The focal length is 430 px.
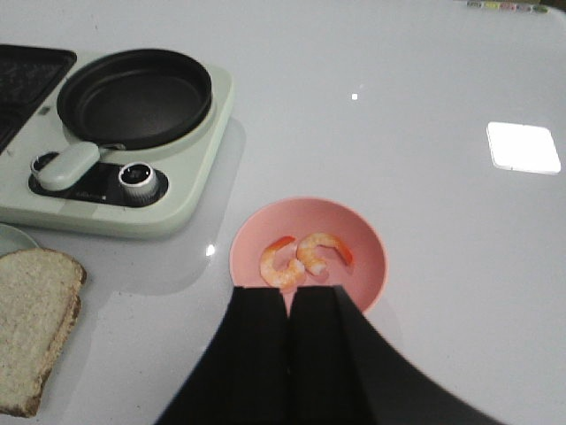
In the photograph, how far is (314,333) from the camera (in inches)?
3.83

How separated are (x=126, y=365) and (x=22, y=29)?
1.972 feet

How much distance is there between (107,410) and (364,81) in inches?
19.88

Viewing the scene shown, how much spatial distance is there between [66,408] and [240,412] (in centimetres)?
35.1

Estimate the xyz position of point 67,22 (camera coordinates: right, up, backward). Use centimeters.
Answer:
(-34.7, 29.3, -71.8)

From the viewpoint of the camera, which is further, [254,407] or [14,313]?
[14,313]

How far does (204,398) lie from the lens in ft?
0.249

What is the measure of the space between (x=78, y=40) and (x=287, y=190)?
44.3 centimetres

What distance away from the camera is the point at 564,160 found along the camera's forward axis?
1.721 ft

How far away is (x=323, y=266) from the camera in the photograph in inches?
16.33

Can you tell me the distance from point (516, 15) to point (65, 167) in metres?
0.740

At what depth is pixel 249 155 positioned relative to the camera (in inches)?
20.84

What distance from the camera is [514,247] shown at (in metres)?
0.448

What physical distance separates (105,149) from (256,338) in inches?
15.84

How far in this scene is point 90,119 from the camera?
1.581 ft

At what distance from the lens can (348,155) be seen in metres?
0.530

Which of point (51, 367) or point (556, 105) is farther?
point (556, 105)

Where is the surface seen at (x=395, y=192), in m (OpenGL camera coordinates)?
(0.131, 0.011, -0.494)

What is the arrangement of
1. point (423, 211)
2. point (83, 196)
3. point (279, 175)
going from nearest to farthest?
point (83, 196), point (423, 211), point (279, 175)

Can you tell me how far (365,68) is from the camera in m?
0.641

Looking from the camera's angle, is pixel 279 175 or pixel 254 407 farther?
pixel 279 175

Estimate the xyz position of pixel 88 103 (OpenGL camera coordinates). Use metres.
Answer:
(-0.218, 0.113, -0.501)

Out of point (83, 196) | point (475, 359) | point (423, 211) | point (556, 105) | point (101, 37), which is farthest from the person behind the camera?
point (101, 37)
